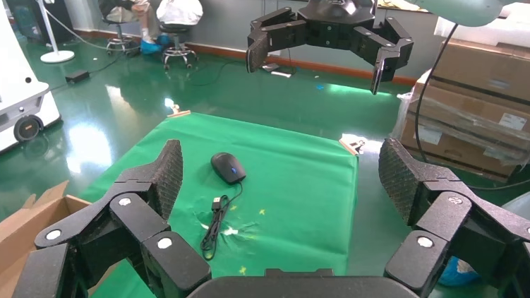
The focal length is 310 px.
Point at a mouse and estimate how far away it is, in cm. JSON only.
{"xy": [228, 168], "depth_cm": 73.2}
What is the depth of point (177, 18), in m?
3.221
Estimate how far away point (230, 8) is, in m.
3.338
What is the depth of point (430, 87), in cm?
172.8
